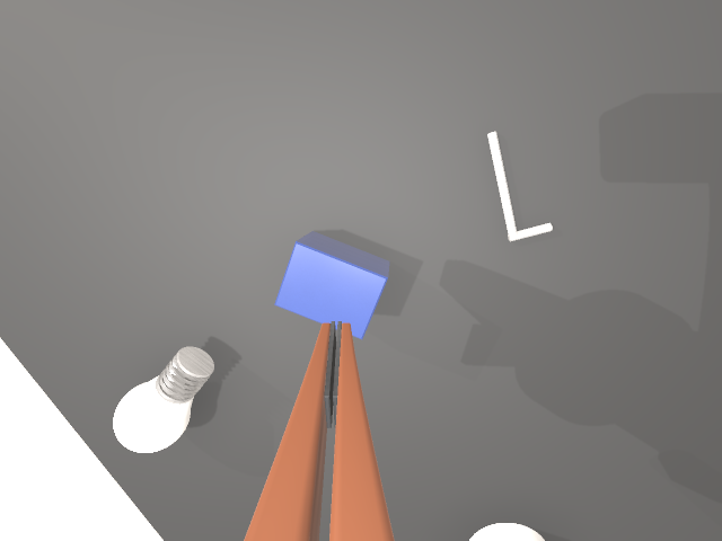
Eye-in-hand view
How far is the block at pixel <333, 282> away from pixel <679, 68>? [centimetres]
21.1 cm
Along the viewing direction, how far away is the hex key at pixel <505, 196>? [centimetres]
21.3 cm
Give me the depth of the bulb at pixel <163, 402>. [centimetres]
23.1 cm
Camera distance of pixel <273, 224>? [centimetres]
23.5 cm
